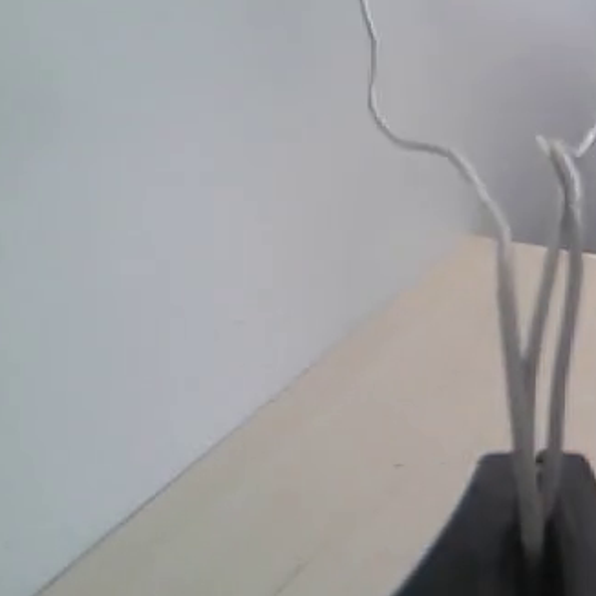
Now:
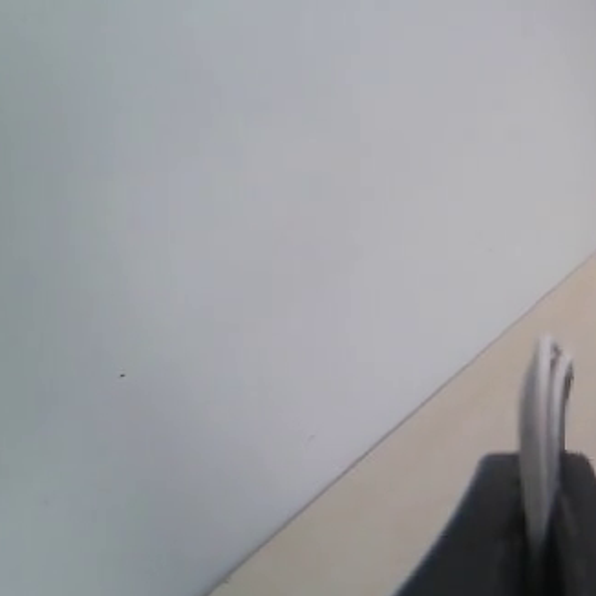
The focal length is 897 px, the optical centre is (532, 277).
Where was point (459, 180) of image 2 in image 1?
[193, 253]
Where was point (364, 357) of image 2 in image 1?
[71, 454]
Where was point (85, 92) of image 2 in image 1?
out of view
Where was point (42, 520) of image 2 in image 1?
out of view
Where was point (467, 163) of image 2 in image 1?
[203, 235]
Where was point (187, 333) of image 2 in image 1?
out of view
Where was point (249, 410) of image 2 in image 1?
out of view
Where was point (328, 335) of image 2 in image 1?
[20, 432]
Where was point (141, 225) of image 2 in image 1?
out of view
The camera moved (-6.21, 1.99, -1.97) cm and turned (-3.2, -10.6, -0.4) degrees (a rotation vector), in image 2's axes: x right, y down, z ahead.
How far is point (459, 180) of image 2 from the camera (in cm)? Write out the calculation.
In image 1: (193, 253)
Lens distortion: small
Corrected for the turn = (193, 253) rotated by (3.2, 10.6, 0.4) degrees = (372, 203)
Shift in x = 372 - 459 = -87 px
Pixels from centre = 372 - 532 = -160 px
Depth = (focal length * move right - pixels from centre * move ahead) / shift = (897 * (-6.21) - (-160) * (-1.97)) / (-87) = (-5570.37 - 315.2) / (-87) = -5885.57 / (-87) = 67.7 cm
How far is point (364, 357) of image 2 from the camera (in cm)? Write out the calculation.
In image 1: (71, 454)
Lens distortion: too large to triangulate
Depth by eye ≈ 65.2 cm
